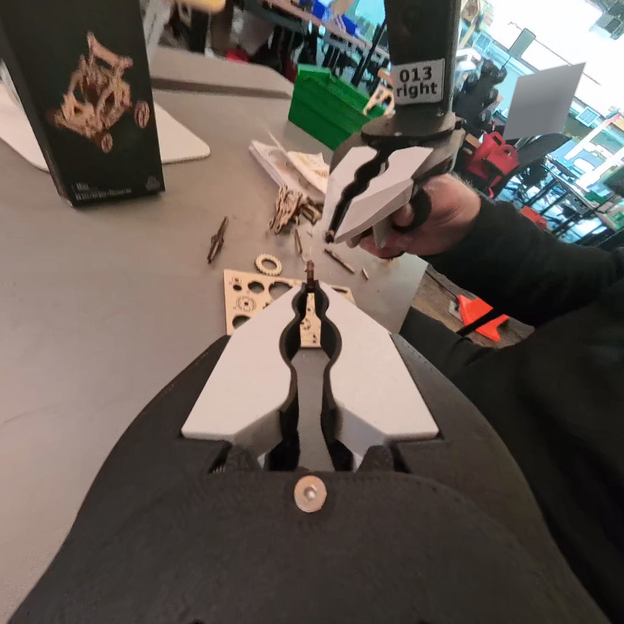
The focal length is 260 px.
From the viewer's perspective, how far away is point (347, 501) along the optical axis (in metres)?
0.048

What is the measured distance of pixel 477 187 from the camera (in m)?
2.265

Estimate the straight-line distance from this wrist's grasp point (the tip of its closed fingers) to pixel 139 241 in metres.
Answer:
0.215

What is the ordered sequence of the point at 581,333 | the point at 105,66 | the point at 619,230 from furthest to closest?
the point at 619,230
the point at 581,333
the point at 105,66

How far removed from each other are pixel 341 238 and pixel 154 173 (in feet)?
0.840

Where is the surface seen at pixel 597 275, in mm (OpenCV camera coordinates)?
(330, -43, 303)

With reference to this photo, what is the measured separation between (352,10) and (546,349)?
21.836ft

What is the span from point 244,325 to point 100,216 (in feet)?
0.873

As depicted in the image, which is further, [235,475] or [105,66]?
[105,66]

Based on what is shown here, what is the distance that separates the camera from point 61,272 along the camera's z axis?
0.215m

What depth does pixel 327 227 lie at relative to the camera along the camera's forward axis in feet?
0.534

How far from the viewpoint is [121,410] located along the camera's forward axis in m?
0.179

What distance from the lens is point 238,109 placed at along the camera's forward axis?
562 mm

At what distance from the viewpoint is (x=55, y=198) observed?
252mm

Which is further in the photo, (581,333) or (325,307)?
(581,333)

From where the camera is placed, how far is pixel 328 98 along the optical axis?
0.587 meters

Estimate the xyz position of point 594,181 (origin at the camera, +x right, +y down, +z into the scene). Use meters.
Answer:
(4.441, -2.056, 4.114)

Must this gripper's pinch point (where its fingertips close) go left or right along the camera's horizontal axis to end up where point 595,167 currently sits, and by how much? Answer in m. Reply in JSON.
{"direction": "right", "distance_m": 4.531}

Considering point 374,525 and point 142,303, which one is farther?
point 142,303

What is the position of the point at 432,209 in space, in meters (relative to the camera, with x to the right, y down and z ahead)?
(0.103, -0.087, 0.223)

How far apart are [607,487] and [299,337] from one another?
0.667 feet

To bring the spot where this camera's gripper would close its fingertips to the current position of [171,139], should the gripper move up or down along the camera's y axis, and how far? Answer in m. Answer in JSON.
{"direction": "up", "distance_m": 0.238}

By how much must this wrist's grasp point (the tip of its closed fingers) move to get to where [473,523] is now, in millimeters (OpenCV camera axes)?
(28, 52, -106)

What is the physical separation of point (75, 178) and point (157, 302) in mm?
138

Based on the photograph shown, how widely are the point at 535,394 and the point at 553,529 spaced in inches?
3.63

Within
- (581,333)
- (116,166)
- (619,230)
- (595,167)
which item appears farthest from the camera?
(595,167)

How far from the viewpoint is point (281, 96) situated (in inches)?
29.50
